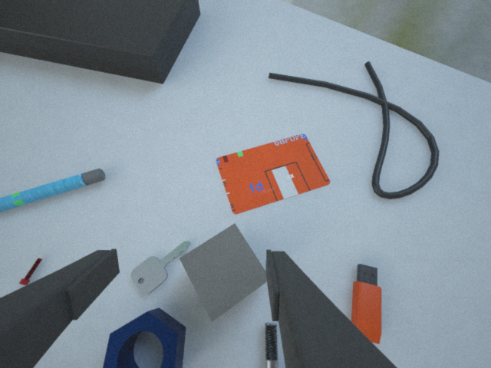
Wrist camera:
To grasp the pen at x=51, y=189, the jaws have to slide left.
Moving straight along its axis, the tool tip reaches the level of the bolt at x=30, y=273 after five centimetres.
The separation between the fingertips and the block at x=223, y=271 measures three centimetres.
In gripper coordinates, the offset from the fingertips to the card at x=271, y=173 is four centimetres right, two centimetres up and ten centimetres forward.
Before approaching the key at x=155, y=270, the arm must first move four centimetres left and four centimetres down.
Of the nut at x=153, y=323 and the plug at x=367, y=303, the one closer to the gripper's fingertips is the nut.
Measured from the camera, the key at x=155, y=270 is sixteen centimetres away.
